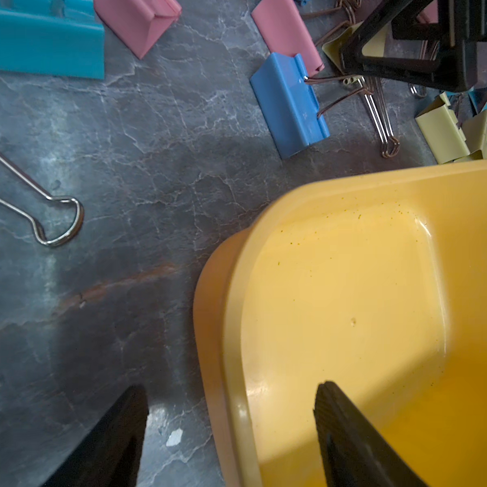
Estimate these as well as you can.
* **wrist-cam TCP alignment to the blue clip @ column 27, row 36:** 7.7 cm to the left, 10.6 cm up
* **lateral correction for the pink clip @ column 279, row 34:** 3.0 cm to the right
* **tool tip to the blue clip @ column 27, row 36 along axis:** 6.3 cm
* **forward reach from the fingertips to the pink clip @ column 279, row 34:** 14.5 cm
